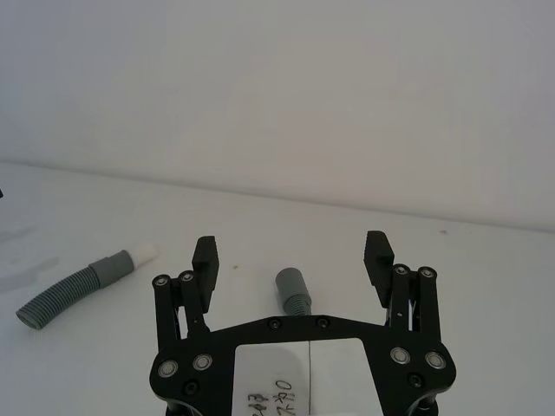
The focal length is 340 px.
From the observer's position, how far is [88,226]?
41.9cm

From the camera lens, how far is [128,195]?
480 millimetres

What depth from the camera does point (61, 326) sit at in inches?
11.87

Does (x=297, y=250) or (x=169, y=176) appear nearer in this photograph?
(x=297, y=250)

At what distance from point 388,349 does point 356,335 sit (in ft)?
0.034

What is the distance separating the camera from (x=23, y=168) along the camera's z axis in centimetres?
52.9

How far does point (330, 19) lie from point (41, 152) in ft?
1.526

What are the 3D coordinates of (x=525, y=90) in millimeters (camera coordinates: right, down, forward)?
(271, -129, 371)

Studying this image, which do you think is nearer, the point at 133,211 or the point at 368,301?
the point at 368,301

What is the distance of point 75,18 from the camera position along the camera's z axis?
0.405 meters

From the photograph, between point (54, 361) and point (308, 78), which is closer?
point (54, 361)

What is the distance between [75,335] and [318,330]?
0.272 m

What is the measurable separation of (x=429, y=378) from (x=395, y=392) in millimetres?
12

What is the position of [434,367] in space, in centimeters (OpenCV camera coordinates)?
(4.7, 4.9, 10.3)

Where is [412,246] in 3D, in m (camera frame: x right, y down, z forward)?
(0.163, 0.047, 0.417)

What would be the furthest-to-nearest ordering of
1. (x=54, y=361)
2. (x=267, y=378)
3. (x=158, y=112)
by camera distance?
(x=158, y=112)
(x=54, y=361)
(x=267, y=378)

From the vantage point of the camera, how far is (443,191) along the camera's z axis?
0.454m

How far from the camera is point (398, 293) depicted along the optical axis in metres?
0.140

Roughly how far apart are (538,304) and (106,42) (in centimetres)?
57.4

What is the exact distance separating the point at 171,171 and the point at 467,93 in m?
0.401

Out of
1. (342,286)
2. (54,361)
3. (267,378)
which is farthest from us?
(342,286)

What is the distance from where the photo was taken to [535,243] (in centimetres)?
43.3

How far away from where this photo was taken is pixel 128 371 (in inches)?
10.68
